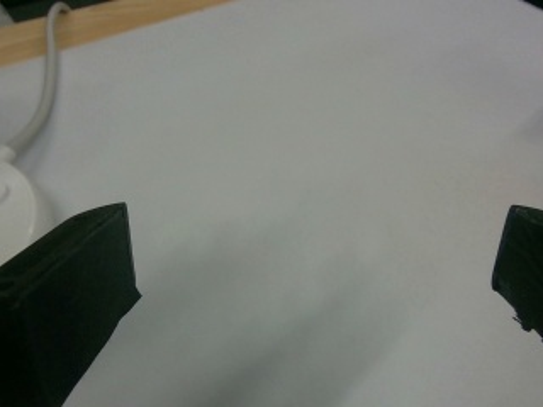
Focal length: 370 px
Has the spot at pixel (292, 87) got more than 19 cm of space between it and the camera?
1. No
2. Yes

2. Yes

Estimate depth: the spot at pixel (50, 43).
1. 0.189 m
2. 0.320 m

2. 0.320 m

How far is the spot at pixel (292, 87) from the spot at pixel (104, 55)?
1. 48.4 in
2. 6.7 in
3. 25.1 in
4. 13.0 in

2. 6.7 in

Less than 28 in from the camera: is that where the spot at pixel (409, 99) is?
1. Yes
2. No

1. Yes

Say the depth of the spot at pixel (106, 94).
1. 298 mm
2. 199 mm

1. 298 mm

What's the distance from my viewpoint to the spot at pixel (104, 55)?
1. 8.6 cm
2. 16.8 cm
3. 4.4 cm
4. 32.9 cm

4. 32.9 cm

